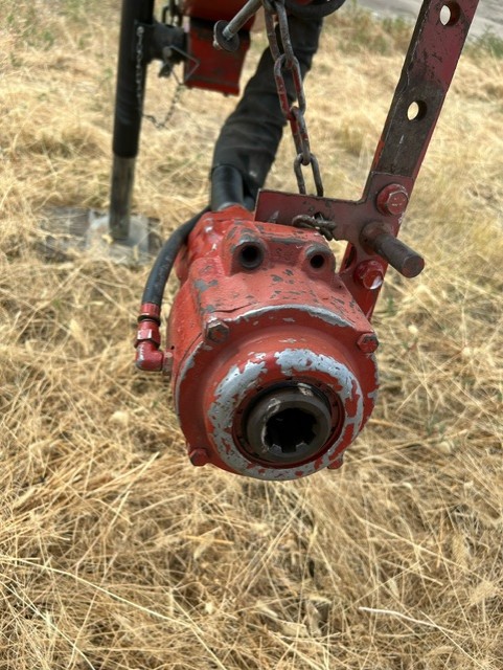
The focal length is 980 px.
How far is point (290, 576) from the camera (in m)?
1.103
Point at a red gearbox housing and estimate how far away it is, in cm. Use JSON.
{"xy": [268, 349], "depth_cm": 75.4}
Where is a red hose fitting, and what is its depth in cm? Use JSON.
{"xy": [149, 339], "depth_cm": 85.1}
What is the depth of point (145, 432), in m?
1.242
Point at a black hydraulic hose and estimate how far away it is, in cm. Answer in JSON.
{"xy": [167, 261], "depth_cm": 92.7}
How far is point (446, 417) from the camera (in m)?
1.361
